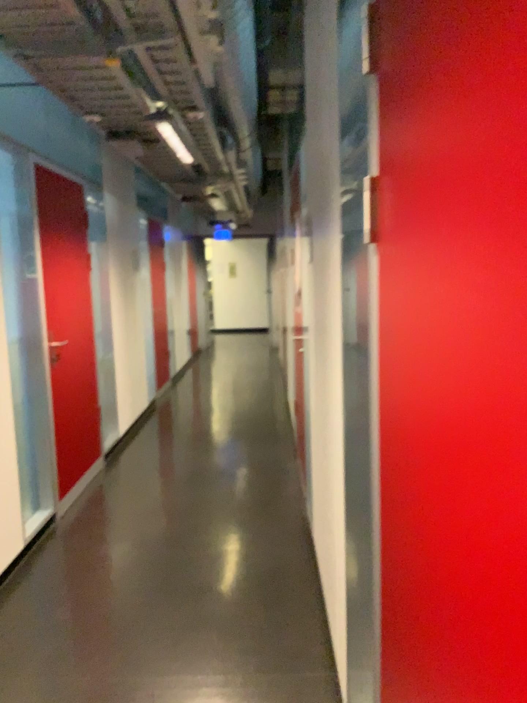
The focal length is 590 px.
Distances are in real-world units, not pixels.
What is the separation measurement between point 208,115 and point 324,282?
6.65 ft

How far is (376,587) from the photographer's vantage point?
1354 mm

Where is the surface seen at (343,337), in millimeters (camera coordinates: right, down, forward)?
(230, -17, 1685)

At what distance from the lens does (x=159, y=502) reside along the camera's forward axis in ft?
12.5

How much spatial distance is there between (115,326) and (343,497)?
11.2 ft

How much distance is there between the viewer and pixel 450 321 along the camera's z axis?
0.70 metres

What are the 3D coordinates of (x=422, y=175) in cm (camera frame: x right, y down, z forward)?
(21, -22, 77)

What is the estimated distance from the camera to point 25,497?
3.04 metres

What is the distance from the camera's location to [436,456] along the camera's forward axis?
77 centimetres

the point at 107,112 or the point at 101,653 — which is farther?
the point at 107,112

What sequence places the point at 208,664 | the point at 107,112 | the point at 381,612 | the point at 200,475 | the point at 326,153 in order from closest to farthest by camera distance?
the point at 381,612 → the point at 326,153 → the point at 208,664 → the point at 107,112 → the point at 200,475

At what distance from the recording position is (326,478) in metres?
2.39

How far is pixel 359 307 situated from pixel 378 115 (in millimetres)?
675

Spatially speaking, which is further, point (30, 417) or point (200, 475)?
point (200, 475)

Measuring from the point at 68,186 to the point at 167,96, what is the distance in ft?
4.13

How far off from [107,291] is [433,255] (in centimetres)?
416

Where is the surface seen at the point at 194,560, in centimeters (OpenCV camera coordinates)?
(-34, 110, 301)

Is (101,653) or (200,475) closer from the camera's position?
(101,653)

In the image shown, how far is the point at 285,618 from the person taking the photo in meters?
2.48

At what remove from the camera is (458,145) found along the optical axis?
2.18ft

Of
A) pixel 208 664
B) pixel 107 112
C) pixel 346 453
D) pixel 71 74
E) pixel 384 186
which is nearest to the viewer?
pixel 384 186

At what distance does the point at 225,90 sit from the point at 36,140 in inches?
42.3

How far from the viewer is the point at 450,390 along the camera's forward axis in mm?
713
